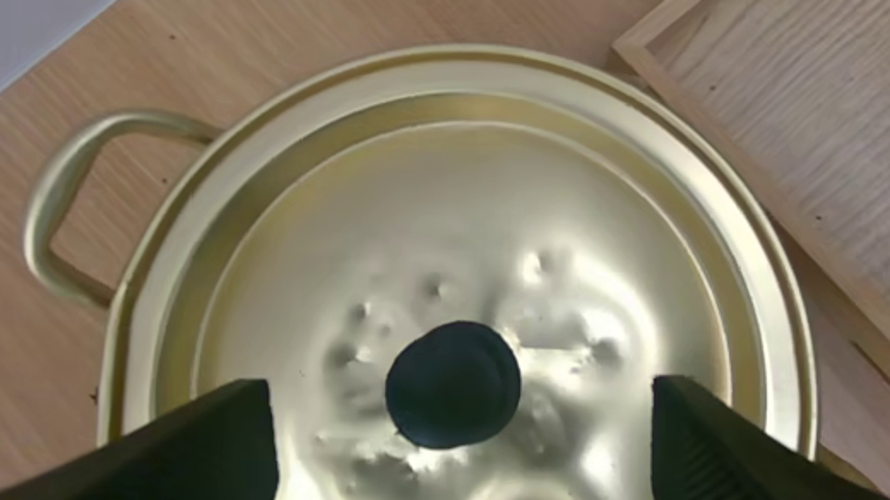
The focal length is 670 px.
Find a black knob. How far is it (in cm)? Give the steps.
Position in the image: (452, 384)
Opposite edges: (438, 327), (467, 443)
Size in the image = sqrt((467 - 438)^2 + (443 - 327)^2) = 120 px
True size: about 2.4 cm
Distance from the camera = focal length * true size / size in the image = 670 * 2.4 / 120 = 13.4 cm
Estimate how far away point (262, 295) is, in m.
0.166
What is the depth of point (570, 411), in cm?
15.6
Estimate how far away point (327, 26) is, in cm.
25.1
